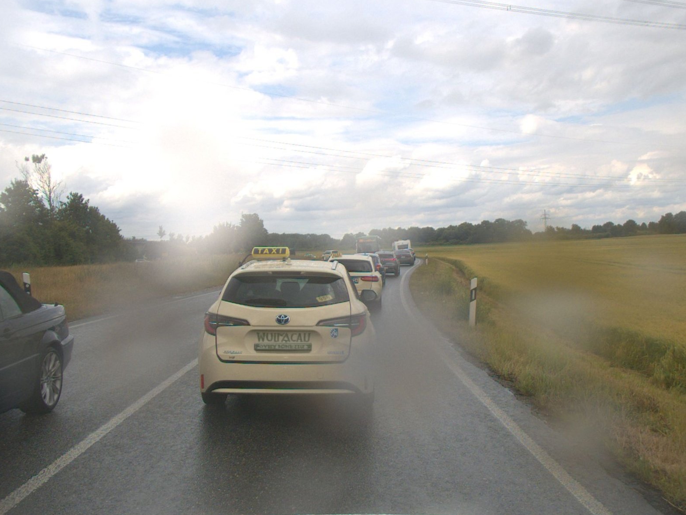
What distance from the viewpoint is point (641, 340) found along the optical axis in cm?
1504

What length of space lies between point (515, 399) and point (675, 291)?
2448 centimetres

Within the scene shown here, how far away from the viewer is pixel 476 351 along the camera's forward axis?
1107 centimetres

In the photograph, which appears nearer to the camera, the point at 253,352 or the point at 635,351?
the point at 253,352

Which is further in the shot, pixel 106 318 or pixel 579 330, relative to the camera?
pixel 579 330

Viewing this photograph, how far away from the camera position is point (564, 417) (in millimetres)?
6825

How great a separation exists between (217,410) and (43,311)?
2.07 m

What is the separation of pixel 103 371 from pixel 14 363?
3.29m

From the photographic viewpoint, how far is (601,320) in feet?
60.3

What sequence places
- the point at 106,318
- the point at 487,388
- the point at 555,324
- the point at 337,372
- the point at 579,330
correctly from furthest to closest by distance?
the point at 555,324 > the point at 579,330 > the point at 106,318 > the point at 487,388 > the point at 337,372

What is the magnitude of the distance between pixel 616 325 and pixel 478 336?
21.0 feet

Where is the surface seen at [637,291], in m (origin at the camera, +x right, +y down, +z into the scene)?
(12.38, 1.35, 29.80)

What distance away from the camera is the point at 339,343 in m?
6.21

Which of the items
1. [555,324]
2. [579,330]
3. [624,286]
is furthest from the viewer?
[624,286]

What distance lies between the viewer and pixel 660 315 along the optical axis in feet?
66.1

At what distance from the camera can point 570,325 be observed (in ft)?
66.0

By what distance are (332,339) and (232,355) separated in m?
0.89

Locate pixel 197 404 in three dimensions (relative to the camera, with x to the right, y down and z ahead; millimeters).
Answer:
(-1451, 1395, 6976)

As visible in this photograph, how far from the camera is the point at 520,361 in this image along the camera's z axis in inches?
397

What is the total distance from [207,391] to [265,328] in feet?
2.79

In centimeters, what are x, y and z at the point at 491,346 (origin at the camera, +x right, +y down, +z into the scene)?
(228, 130, 1082)

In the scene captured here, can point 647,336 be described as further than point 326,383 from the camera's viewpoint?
Yes

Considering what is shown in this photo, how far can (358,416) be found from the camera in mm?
6481
